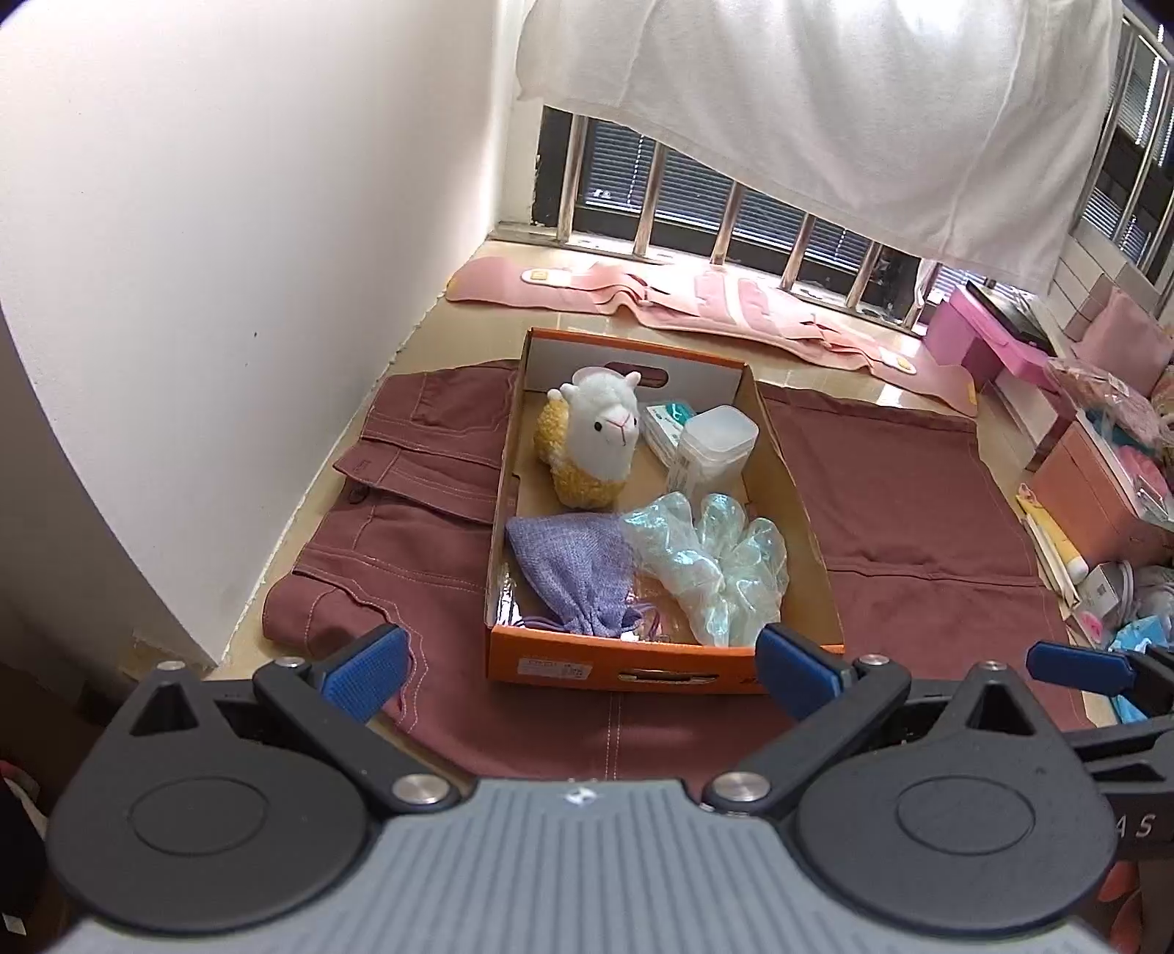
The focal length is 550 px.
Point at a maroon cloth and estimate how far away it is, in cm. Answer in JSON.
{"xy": [939, 588], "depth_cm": 44.2}
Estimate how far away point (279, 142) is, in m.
0.252
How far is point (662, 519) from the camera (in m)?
0.374
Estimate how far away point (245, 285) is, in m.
0.273
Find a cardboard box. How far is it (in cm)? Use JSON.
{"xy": [536, 657], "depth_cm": 29.6}
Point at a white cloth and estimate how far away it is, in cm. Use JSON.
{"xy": [935, 127], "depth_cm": 54.0}
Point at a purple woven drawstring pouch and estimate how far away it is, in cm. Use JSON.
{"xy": [577, 558], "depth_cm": 35.1}
